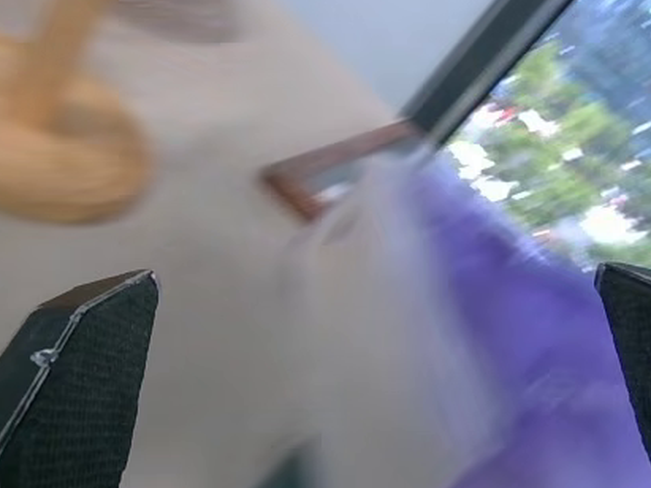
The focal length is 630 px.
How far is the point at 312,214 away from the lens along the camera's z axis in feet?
1.249

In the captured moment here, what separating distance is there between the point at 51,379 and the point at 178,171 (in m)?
0.287

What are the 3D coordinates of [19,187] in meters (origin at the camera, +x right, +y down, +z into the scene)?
(-0.126, -0.023, 0.254)

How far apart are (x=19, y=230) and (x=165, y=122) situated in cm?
14.2

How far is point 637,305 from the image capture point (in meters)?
0.093

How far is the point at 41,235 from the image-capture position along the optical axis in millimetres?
253

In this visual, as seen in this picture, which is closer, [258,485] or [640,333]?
[640,333]

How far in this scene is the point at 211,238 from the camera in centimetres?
31.9

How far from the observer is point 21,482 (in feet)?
0.199

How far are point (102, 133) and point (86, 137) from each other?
0.47 inches

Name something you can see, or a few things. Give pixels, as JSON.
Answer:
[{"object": "bag", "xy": [512, 365]}]

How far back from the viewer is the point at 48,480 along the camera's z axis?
65 millimetres

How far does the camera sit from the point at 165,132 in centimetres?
36.3

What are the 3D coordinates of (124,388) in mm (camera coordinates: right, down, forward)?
(-28, 20, 88)

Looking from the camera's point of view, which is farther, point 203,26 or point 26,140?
point 203,26

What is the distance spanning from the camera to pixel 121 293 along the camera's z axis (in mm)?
87

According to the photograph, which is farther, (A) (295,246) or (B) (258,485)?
(A) (295,246)
